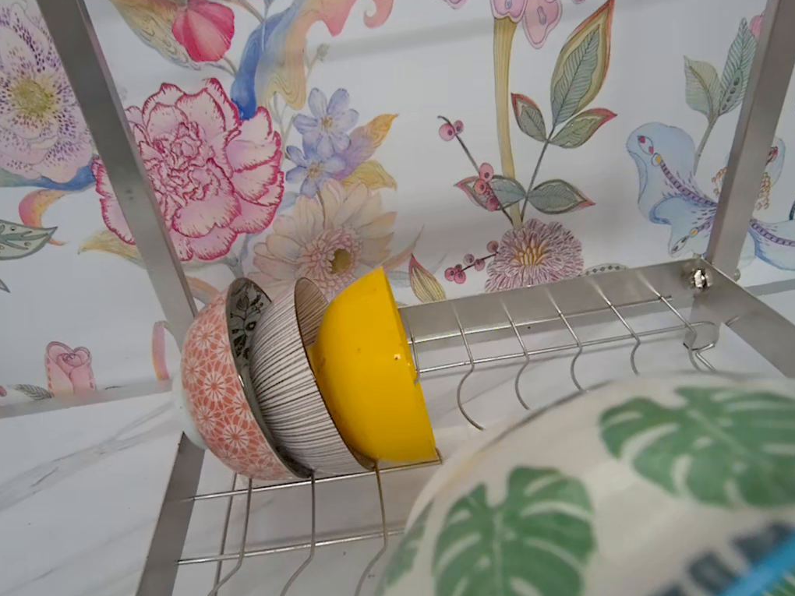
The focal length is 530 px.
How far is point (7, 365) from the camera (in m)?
0.502
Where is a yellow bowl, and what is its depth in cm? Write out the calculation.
Location: (360, 350)
Edges: (340, 293), (393, 463)
Apparent size = sqrt((393 - 340)**2 + (463 - 293)**2) = 178 px
True size ~ 8.9 cm
Distance = focal length * true size / apparent size = 530 * 8.9 / 178 = 26.5 cm
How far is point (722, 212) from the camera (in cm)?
34.7
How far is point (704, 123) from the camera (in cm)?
43.2
